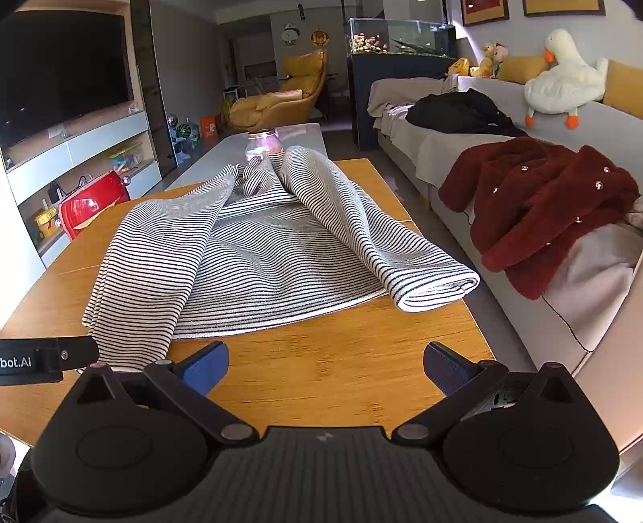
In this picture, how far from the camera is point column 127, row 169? 221.1 cm.
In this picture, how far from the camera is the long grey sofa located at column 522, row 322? 66.6 cm.
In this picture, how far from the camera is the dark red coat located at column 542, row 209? 45.3 cm.
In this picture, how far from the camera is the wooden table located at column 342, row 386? 17.9 cm.
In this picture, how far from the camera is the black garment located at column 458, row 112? 114.4 cm.
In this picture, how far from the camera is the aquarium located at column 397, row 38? 198.6 cm.
